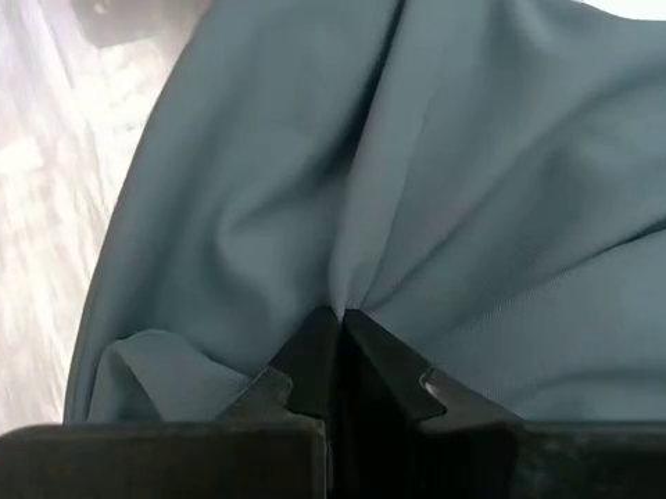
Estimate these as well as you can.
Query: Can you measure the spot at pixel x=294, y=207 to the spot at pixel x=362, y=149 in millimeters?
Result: 24
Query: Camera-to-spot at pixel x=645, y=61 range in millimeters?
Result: 129
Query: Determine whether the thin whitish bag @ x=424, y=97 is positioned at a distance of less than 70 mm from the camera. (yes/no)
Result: thin whitish bag not found
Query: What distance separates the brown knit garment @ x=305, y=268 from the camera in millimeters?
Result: not in view
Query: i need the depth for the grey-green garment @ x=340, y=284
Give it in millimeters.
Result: 113
